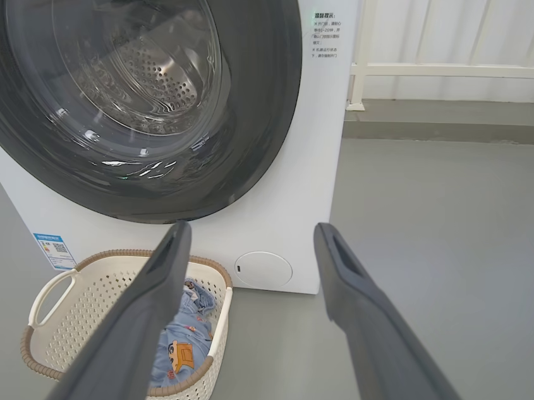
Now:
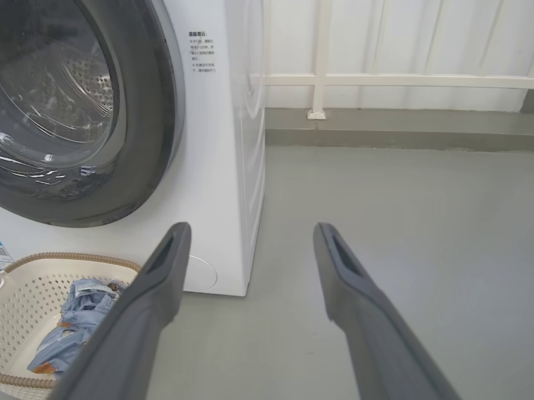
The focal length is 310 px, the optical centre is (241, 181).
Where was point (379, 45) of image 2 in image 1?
[423, 34]
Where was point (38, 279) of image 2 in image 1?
[105, 277]
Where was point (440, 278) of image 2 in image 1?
[512, 271]
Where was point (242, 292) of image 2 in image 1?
[316, 289]
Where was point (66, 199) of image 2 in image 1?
[151, 193]
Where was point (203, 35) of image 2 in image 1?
[331, 17]
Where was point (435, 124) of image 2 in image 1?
[477, 116]
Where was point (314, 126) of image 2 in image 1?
[355, 118]
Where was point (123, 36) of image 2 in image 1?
[248, 18]
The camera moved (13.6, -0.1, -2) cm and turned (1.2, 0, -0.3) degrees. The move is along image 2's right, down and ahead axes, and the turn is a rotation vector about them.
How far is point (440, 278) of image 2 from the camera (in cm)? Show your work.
Match in image 1: (512, 271)
Lens distortion: too large to triangulate
Depth by eye ≈ 60.0 cm
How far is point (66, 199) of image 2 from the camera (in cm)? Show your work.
Match in image 1: (151, 193)
Lens distortion: small
Without the rotation = (151, 193) rotated by (-1.2, 0, 0.3) degrees = (151, 199)
Parallax in x = 151 - 66 = 85 px
Pixels from centre = 151 - 241 = -90 px
Depth = (focal length × move right - pixels from centre × move ahead) / parallax = (310 × 13.6 - (-90) × (-2)) / 85 = (4216 - 180) / 85 = 4036 / 85 = 47.5 cm
